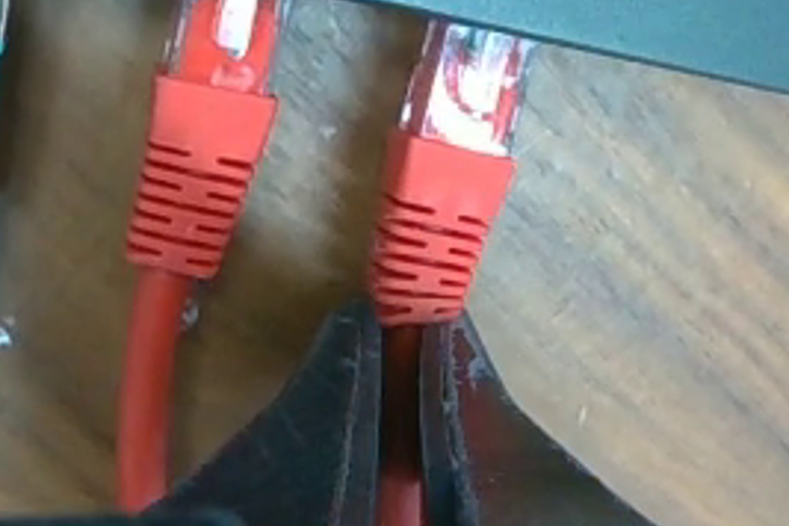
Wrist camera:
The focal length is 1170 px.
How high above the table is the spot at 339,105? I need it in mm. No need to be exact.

0 mm.

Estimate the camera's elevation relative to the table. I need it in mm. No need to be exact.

140 mm.

